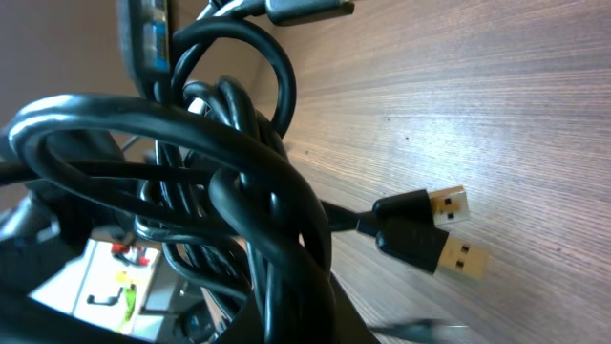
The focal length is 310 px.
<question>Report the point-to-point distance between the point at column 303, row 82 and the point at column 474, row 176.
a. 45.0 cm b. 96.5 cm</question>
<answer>a</answer>
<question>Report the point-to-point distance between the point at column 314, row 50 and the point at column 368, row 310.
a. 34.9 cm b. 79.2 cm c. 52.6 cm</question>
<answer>c</answer>
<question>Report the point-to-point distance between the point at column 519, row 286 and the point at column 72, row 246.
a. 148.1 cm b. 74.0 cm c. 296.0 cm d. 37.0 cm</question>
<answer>d</answer>
